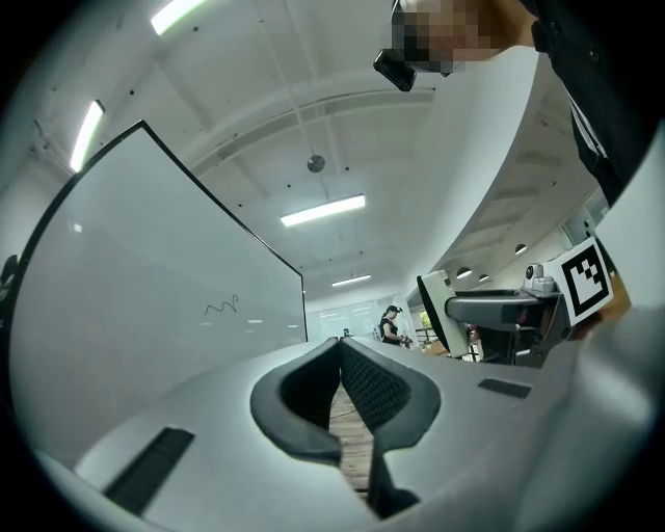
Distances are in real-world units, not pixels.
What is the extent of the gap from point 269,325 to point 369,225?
2559 mm

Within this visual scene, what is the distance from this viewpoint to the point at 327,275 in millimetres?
4158

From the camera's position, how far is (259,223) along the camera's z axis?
8.169ft

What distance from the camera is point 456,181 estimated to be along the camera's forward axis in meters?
1.858

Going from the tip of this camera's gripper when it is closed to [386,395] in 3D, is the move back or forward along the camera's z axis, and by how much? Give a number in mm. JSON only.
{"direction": "back", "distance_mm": 47}

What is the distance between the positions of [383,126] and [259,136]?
145.7cm

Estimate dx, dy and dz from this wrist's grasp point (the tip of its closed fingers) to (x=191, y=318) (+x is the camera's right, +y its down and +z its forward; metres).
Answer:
(-0.414, 0.105, 0.236)

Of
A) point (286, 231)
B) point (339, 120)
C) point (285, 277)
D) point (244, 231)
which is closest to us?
point (244, 231)

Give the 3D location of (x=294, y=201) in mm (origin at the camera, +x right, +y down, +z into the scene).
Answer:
(-584, -942, 2232)

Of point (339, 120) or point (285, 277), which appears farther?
point (339, 120)

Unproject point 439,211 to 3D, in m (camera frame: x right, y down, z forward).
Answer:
(2.077, -1.027, 2.669)

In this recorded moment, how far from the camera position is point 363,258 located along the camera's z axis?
3675mm

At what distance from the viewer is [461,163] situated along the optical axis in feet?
5.150

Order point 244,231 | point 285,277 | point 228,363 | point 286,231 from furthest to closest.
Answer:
point 286,231, point 285,277, point 244,231, point 228,363

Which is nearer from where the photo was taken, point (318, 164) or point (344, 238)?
point (318, 164)

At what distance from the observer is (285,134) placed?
1.445m

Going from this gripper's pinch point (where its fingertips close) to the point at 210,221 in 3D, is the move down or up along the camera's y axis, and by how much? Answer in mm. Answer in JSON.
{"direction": "up", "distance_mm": 200}

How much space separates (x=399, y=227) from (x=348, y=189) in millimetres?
1369

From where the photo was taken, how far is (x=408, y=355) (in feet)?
0.242

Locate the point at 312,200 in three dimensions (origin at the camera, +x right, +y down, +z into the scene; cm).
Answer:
(-32.1, -96.3, 226.5)

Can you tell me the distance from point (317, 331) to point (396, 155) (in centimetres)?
442.2

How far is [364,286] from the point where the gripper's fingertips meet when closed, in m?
4.796

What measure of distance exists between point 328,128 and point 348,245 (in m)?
2.172

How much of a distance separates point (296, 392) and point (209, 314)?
51.9cm

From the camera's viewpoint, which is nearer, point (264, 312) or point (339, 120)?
point (264, 312)

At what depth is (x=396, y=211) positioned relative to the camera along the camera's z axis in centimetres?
262.0

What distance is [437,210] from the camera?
266.1 cm
